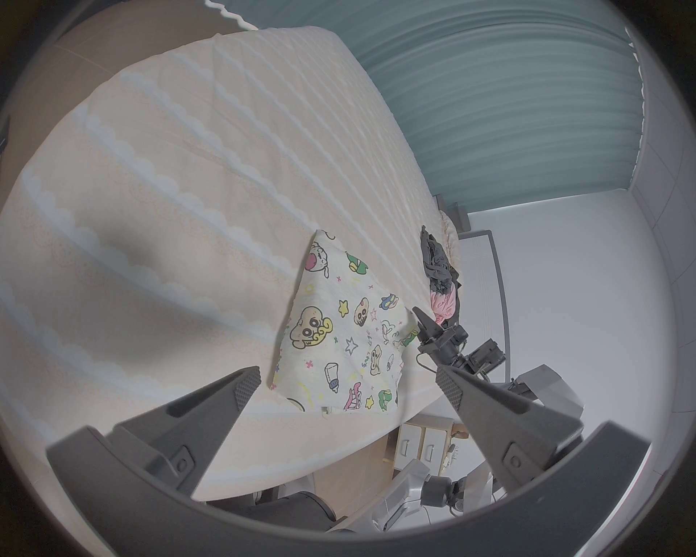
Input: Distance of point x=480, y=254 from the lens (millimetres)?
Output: 1601
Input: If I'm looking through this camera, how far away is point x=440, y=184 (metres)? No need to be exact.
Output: 1.62
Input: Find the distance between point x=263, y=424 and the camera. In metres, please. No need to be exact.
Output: 0.15
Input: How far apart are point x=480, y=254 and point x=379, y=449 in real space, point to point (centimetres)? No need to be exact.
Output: 192
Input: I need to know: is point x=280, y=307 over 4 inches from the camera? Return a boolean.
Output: True
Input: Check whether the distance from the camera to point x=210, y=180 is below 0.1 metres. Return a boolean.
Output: False
